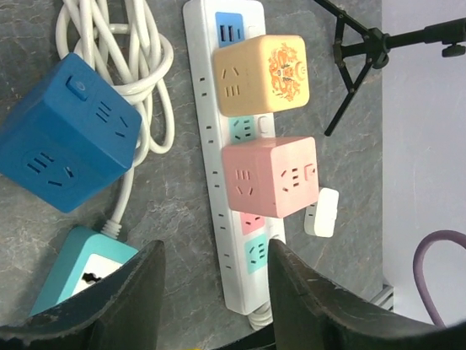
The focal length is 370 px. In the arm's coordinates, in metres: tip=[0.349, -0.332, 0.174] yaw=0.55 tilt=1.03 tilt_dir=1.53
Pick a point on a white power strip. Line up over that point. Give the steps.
White power strip: pixel (220, 20)
Going straight down, the gripper lands at: (67, 216)
Offset right in the picture ≈ 0.121 m
Offset up in the picture ≈ 0.159 m
Picture right, in the arm's axes = (cos(yaw), sin(yaw)) = (cos(0.55), sin(0.55)) = (0.853, 0.523)
Picture up, in the arm's axes = (-sin(yaw), cos(yaw)) = (-0.523, 0.853)
Move = offset right × picture right + offset up × picture up = 0.121 × (0.853, 0.523) + 0.159 × (-0.523, 0.853) = (0.020, 0.199) m
Target = tip + move = (0.349, -0.332) + (0.020, 0.199) = (0.369, -0.133) m
Distance to move = √(0.020² + 0.199²) = 0.200 m
Lined up already (within 0.02 m)? 0.200 ≥ 0.02, so no
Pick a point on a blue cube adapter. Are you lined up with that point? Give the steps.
Blue cube adapter: pixel (63, 142)
Going straight down, the gripper lands at: (67, 216)
Offset right in the picture ≈ -0.027 m
Offset up in the picture ≈ 0.047 m
Picture right, in the arm's axes = (cos(yaw), sin(yaw)) = (cos(0.55), sin(0.55)) = (0.853, 0.523)
Picture up, in the arm's axes = (-sin(yaw), cos(yaw)) = (-0.523, 0.853)
Move = offset right × picture right + offset up × picture up = -0.027 × (0.853, 0.523) + 0.047 × (-0.523, 0.853) = (-0.048, 0.026) m
Target = tip + move = (0.349, -0.332) + (-0.048, 0.026) = (0.301, -0.306) m
Distance to move = √((-0.048)² + 0.026²) = 0.055 m
Lined up (within 0.02 m)? 0.055 ≥ 0.02, so no
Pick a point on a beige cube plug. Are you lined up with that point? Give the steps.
Beige cube plug: pixel (259, 65)
Going straight down, the gripper lands at: (67, 216)
Offset right in the picture ≈ 0.113 m
Offset up in the picture ≈ 0.110 m
Picture right, in the arm's axes = (cos(yaw), sin(yaw)) = (cos(0.55), sin(0.55)) = (0.853, 0.523)
Picture up, in the arm's axes = (-sin(yaw), cos(yaw)) = (-0.523, 0.853)
Move = offset right × picture right + offset up × picture up = 0.113 × (0.853, 0.523) + 0.110 × (-0.523, 0.853) = (0.039, 0.153) m
Target = tip + move = (0.349, -0.332) + (0.039, 0.153) = (0.388, -0.179) m
Distance to move = √(0.039² + 0.153²) = 0.158 m
Lined up (within 0.02 m)? 0.158 ≥ 0.02, so no
